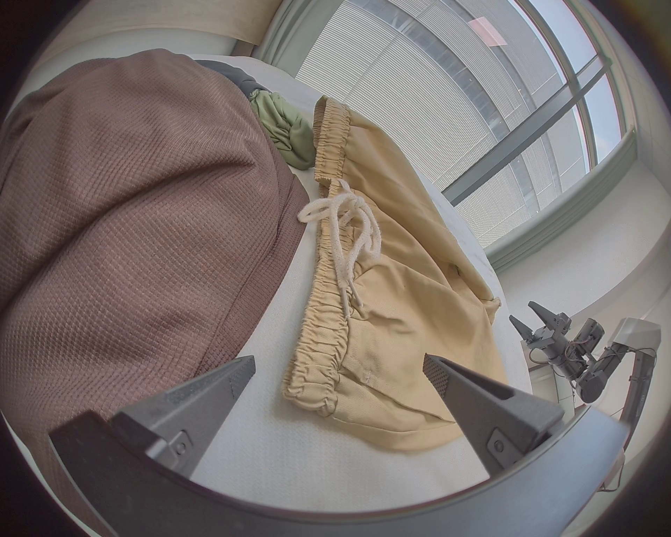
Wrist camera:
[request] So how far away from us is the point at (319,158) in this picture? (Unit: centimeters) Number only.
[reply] 16.5
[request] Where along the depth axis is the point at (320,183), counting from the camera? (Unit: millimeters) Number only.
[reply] 170
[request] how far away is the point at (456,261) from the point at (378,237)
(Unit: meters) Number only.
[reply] 0.128
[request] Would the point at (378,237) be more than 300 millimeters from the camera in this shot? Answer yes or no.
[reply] No
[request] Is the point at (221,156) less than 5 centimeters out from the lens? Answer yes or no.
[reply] No
